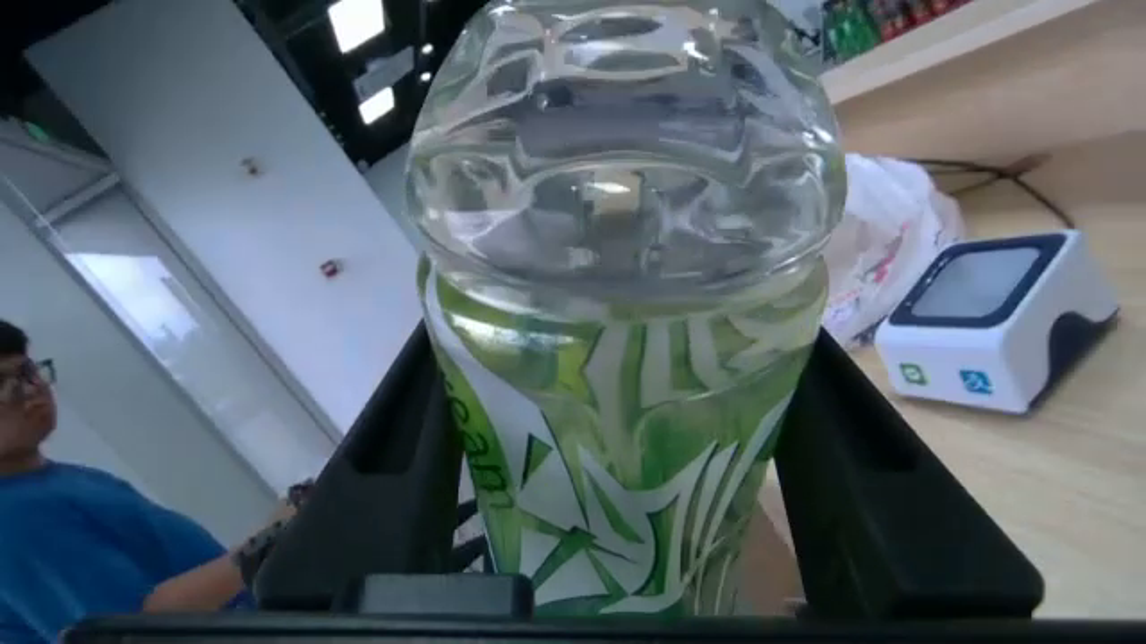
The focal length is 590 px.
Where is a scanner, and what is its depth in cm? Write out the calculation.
Position in the image: (994, 322)
Opposite edges: (933, 263), (1052, 369)
Size in the image = √((1052 - 933)² + (369 - 263)²) = 159 px
True size ≈ 10.3 cm
Distance = focal length · true size / size in the image = 590 · 10.3 / 159 = 38.2 cm
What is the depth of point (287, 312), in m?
3.400
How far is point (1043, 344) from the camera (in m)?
0.352
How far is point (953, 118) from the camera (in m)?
0.706
